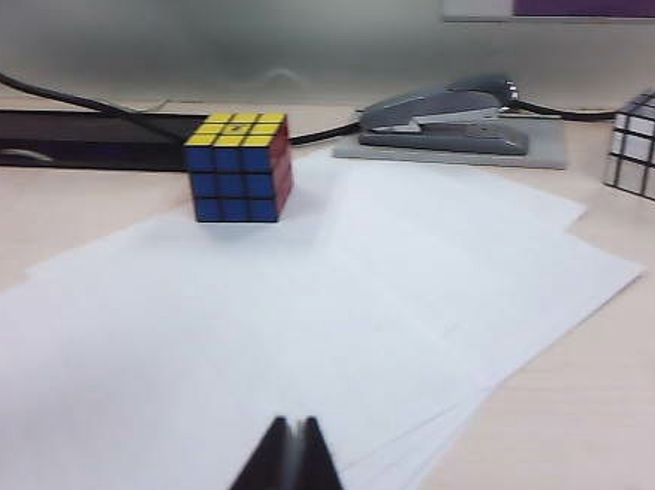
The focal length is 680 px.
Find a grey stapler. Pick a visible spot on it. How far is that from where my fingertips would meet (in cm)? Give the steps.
Where the fingertips would meet: pixel (293, 426), depth ≈ 9.6 cm
Grey stapler: pixel (449, 118), depth ≈ 53.5 cm
Ahead = object depth - fingertip depth = 53.5 - 9.6 = 43.9 cm
Right of the fingertips ≈ 8.2 cm
Down from the fingertips ≈ -7.1 cm
Total distance = sqrt(ahead^2 + right^2 + down^2) = sqrt(43.9^2 + 8.2^2 + (-7.1)^2) = 45.2 cm
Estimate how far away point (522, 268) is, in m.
0.401
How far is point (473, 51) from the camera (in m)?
0.605
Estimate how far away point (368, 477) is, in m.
0.278
